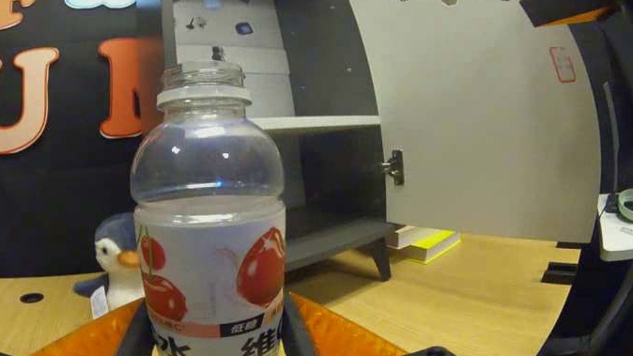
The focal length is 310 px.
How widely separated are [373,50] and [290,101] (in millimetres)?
295

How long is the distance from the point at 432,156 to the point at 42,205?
0.818 meters

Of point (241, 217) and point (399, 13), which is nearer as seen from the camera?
point (241, 217)

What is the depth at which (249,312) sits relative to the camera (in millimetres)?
100

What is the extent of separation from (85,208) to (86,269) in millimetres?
186

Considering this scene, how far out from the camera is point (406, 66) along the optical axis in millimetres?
448

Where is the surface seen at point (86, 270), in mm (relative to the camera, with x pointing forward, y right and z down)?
(554, -546, 283)

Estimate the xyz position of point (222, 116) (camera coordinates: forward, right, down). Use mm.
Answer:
(103, -34, -25)

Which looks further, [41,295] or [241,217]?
[41,295]

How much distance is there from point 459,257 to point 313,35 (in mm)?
645

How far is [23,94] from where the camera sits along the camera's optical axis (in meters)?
0.432

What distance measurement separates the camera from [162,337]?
3.80 inches

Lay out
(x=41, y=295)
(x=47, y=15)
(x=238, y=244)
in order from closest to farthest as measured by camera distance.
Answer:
(x=238, y=244)
(x=41, y=295)
(x=47, y=15)

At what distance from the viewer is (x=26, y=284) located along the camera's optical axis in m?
0.405

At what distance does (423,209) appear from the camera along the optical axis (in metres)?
0.460

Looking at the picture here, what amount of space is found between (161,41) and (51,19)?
0.616 meters

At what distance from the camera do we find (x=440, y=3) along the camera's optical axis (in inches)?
14.18

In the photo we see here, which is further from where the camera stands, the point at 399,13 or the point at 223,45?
the point at 223,45

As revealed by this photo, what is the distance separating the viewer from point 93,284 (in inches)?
12.13

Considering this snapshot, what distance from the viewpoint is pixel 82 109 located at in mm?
535

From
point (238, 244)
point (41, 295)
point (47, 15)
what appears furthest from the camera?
point (47, 15)

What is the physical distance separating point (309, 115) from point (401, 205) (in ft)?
1.096

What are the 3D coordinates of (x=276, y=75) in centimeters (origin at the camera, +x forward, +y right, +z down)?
(70.2, -8.7, -28.6)
